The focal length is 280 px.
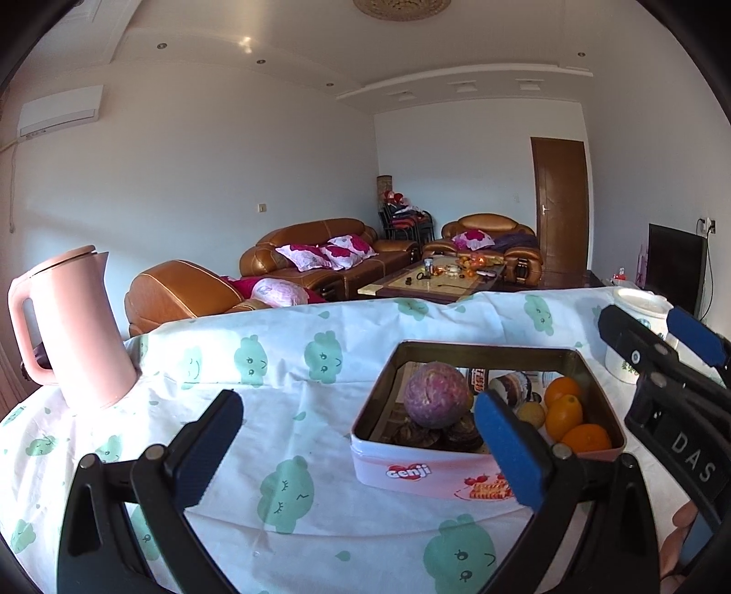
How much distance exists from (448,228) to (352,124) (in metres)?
2.239

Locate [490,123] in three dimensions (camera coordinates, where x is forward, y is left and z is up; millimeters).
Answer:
(3224, -2052, 2922)

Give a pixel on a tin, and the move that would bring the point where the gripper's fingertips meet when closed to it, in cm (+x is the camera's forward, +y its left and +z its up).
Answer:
(484, 465), offset (0.6, -7.6, -5.7)

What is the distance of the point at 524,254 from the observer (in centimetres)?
282.4

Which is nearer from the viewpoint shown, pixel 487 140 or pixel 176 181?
pixel 176 181

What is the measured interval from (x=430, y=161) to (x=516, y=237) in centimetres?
189.7

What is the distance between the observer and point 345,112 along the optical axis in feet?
11.533

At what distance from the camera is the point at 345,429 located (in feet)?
0.771

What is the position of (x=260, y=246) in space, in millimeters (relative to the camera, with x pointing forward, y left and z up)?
(2583, 957, 643)

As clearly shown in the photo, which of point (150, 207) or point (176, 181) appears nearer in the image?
point (150, 207)

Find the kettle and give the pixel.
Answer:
(73,329)

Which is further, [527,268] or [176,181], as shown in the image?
[527,268]

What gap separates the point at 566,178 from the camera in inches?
115.96

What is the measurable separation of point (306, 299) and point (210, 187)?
1696 mm

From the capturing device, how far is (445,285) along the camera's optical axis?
5.664 feet

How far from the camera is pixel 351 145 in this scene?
12.307 ft

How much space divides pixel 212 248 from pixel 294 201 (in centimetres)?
120.3

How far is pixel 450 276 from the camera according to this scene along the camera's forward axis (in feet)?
6.257

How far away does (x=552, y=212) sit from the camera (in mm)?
3262
